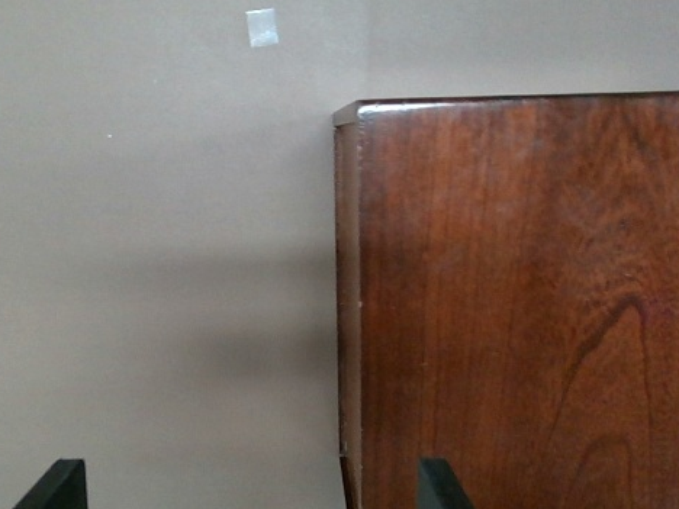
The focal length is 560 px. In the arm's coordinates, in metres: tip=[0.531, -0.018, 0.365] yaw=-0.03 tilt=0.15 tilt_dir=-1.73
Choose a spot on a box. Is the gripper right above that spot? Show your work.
Box: at (544, 341)
Going straight down, the gripper lands at: (283, 232)
Gap right in the picture ~ 0.156 m
Gap up in the picture ~ -0.027 m
Picture right, in the arm's axes = (cos(yaw), sin(yaw)) = (cos(-0.03), sin(-0.03)) = (1.000, -0.030)
Picture up, in the arm's axes = (-sin(yaw), cos(yaw)) = (0.030, 1.000)
Move = gap right * picture right + gap up * picture up = 0.156 * (1.000, -0.030) + (-0.027) * (0.030, 1.000) = (0.155, -0.032) m
Goal = tip + move = (0.531, -0.018) + (0.155, -0.032) = (0.686, -0.050) m
Length of the move = sqrt(0.155**2 + (-0.032)**2) = 0.158 m
Lined up (within 0.02 m)? 0.158 >= 0.02, so no
